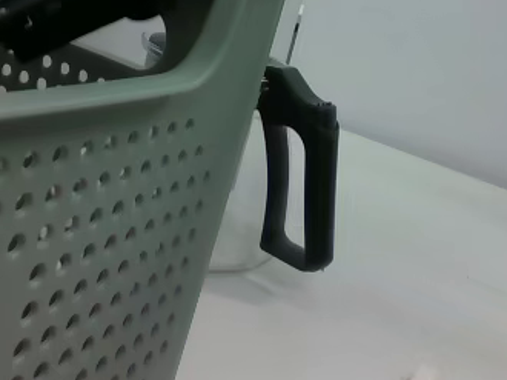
Input: Measure longest side of the black handle @ (x=286, y=103). Roughly is fine. Don't use digits.
Output: Eleven centimetres.
Input: Give me the range from the camera to the black handle @ (x=286, y=103). Roughly is fine. Don't use digits.
Output: Forty-nine centimetres.
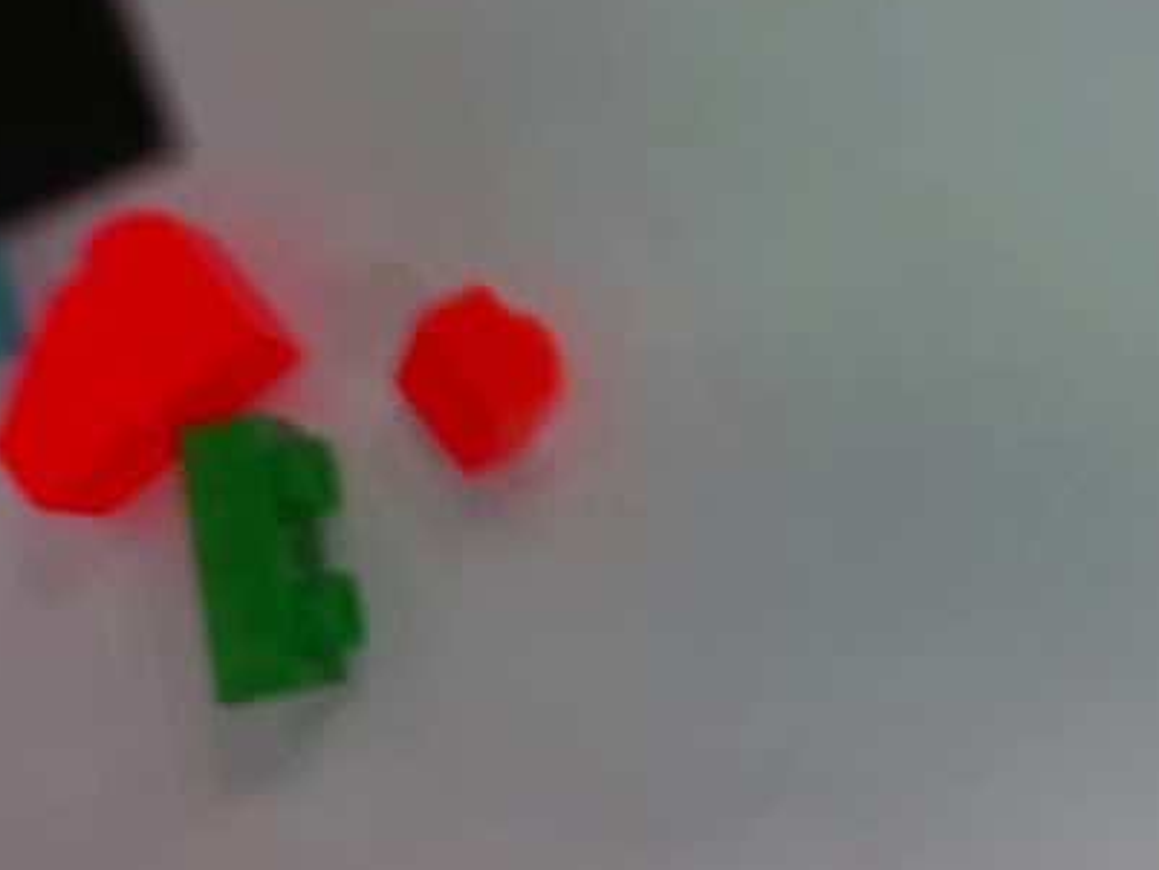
Input: Measure longest side of the red block @ (x=160, y=342). Roughly is fine. Don't use digits.
Output: Three centimetres.
Input: Give me the range from the camera to the green block @ (x=284, y=617). Roughly is fine. Don't use digits.
Output: Twenty centimetres.
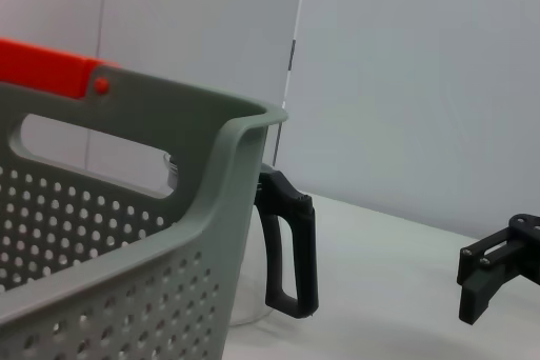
Input: Give me the range from the camera to the black handle. Roughly is fine. Don't use digits.
Output: Forty-six centimetres.
